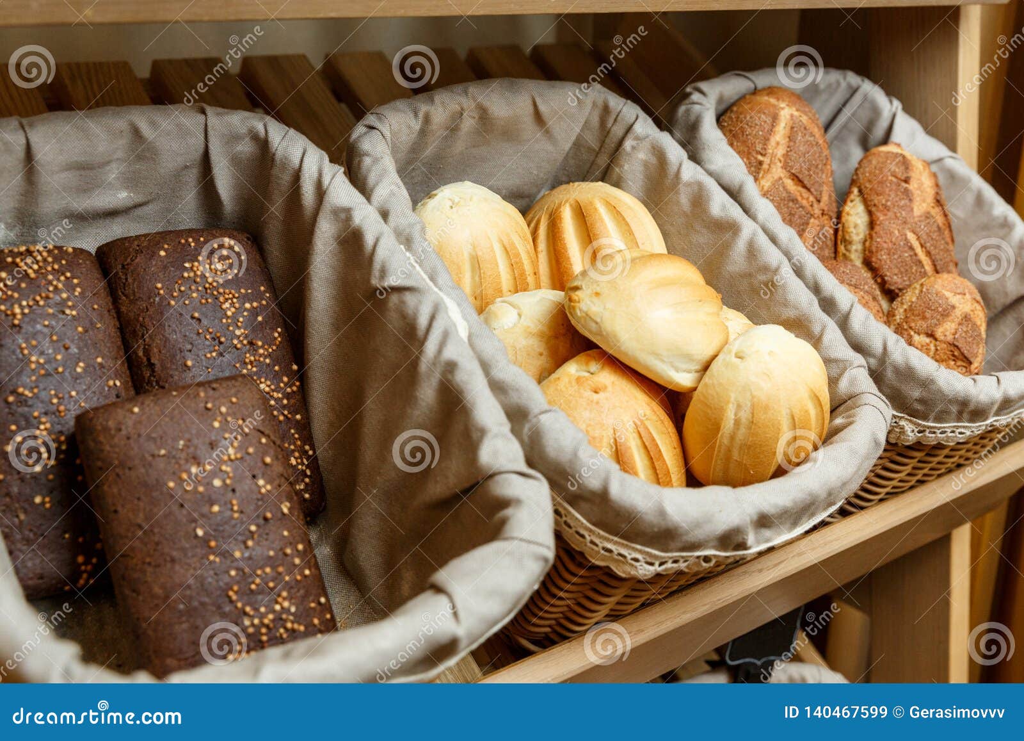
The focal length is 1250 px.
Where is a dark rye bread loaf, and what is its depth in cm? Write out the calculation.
Position in the image: (201, 525)
Endpoints: (156, 392), (246, 654)
Apparent size = √((246 − 156)² + (654 − 392)²) = 277 px
Physical size ≈ 16.4 cm
Depth = focal length × physical size / apparent size = 1250 × 16.4 / 277 = 74.0 cm
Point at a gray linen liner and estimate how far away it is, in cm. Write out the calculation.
Position in the image: (690, 228)
Endpoints: (448, 88), (793, 535)
Apparent size = √((793 − 448)² + (535 − 88)²) = 565 px
Physical size ≈ 41.3 cm
Depth = focal length × physical size / apparent size = 1250 × 41.3 / 565 = 91.4 cm
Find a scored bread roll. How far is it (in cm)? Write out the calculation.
Position in the image: (788, 161)
Endpoints: (752, 93), (834, 255)
Apparent size = √((834 − 752)² + (255 − 93)²) = 182 px
Physical size ≈ 15.5 cm
Depth = focal length × physical size / apparent size = 1250 × 15.5 / 182 = 106.5 cm
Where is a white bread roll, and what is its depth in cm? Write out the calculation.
Position in the image: (757, 410)
Endpoints: (704, 481), (806, 342)
Apparent size = √((806 − 704)² + (481 − 342)²) = 172 px
Physical size ≈ 11.4 cm
Depth = focal length × physical size / apparent size = 1250 × 11.4 / 172 = 82.8 cm
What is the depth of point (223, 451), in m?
0.760
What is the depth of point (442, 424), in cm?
77.6
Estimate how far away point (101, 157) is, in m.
0.845
